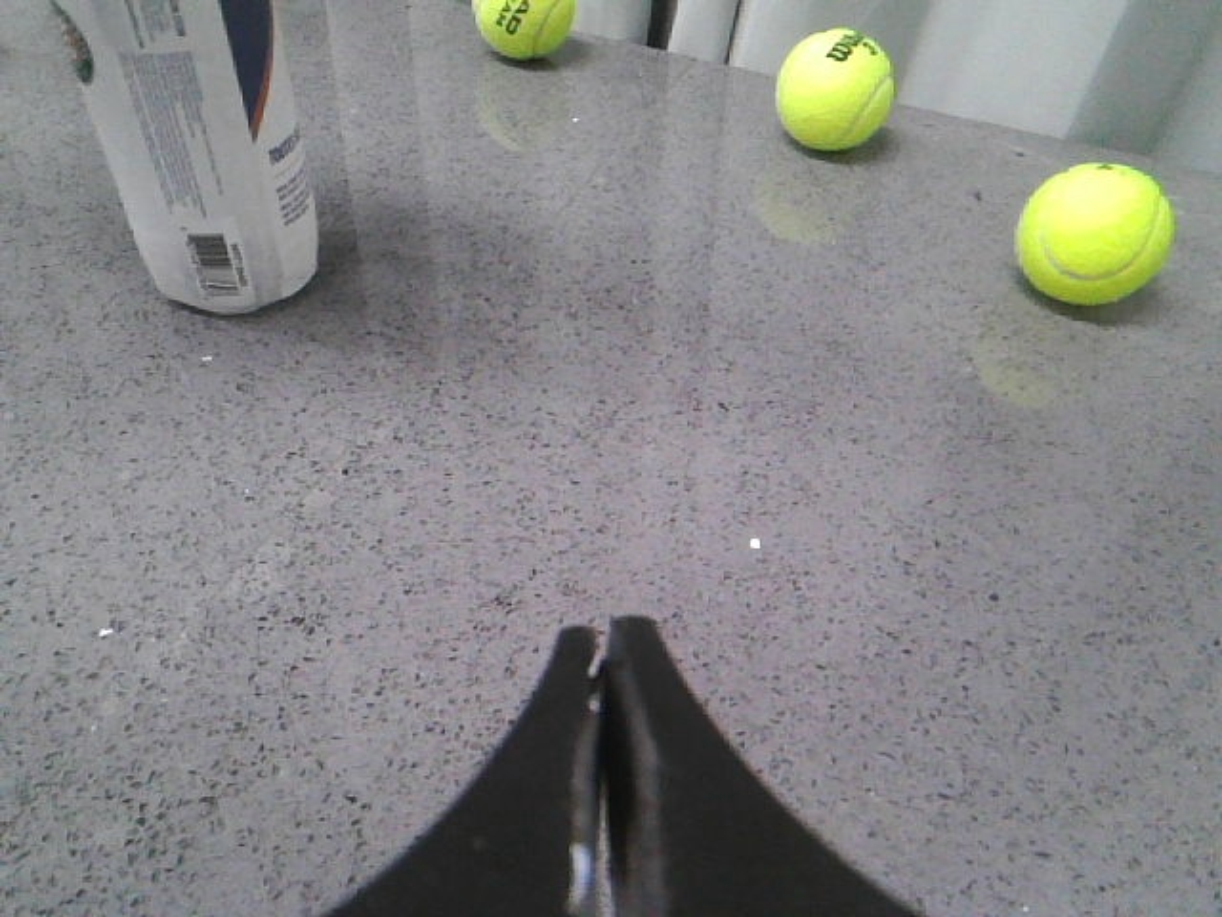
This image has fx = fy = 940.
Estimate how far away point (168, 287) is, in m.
0.389
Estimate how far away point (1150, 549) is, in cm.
34.7
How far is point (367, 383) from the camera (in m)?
0.379
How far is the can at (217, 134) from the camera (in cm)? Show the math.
True span ≈ 7.3 cm
Edge pixels: (110, 170), (296, 109)
Span in pixels = √((296 − 110)² + (170 − 109)²) = 196 px
Depth = focal length × true span ÷ span in pixels = 940 × 7.3 ÷ 196 = 35.0 cm
